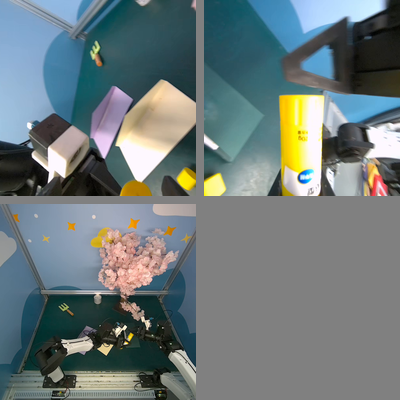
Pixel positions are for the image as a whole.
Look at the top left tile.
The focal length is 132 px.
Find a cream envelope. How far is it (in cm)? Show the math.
Position in the image: (158, 126)
Opposite edges: (124, 158), (184, 94)
Size in the image = sqrt((184 - 124)^2 + (158 - 94)^2) = 88 px
True size: about 22.1 cm
Depth = focal length * true size / size in the image = 132 * 22.1 / 88 = 33.2 cm
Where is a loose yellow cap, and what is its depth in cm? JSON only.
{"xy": [188, 181], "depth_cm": 22.8}
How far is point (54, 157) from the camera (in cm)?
11.3
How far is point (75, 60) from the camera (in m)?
0.817
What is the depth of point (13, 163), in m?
0.170
